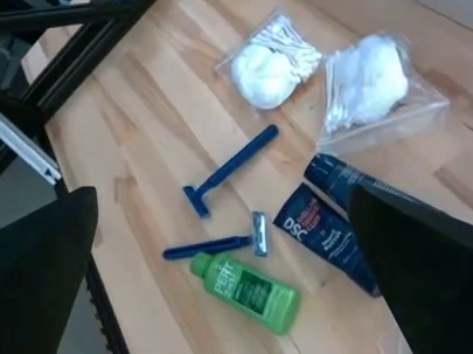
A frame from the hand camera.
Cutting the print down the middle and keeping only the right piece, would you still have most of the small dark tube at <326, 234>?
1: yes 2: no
1
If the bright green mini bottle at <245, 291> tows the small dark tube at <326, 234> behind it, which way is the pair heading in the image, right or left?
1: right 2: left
2
